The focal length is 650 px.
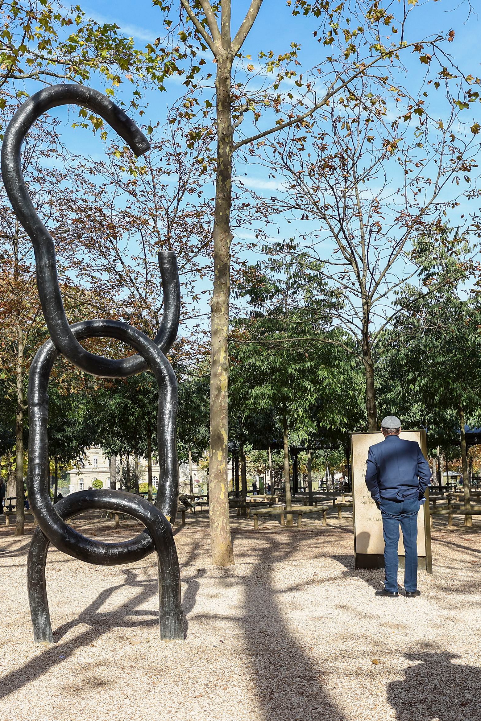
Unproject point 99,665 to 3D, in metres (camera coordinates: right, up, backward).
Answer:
(-1.05, -2.27, -4.81)

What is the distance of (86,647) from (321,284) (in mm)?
11478

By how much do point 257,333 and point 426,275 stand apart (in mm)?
4935

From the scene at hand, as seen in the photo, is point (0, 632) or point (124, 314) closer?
point (0, 632)

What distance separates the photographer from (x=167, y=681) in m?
4.40

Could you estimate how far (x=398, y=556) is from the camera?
829cm

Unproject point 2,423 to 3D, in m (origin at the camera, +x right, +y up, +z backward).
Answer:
(-9.23, -2.44, -25.07)

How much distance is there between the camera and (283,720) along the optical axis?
3709mm

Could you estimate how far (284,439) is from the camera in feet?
67.9

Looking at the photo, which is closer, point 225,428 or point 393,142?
point 225,428

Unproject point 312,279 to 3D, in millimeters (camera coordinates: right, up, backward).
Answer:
(1806, 2028, -16234)

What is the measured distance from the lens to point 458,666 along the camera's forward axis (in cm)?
453

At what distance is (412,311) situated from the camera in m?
14.4

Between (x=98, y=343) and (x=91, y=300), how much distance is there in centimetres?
98

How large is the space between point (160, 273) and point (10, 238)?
254 inches

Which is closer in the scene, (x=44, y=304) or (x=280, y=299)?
(x=44, y=304)

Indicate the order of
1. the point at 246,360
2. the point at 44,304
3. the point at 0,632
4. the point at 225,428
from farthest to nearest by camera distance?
1. the point at 246,360
2. the point at 225,428
3. the point at 0,632
4. the point at 44,304

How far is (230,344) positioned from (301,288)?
97.3 inches

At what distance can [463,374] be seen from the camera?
63.8 ft

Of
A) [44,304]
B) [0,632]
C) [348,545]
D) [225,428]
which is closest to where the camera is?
[44,304]

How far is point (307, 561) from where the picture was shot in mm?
10160

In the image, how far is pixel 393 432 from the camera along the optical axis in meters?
7.19

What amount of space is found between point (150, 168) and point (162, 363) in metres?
9.79
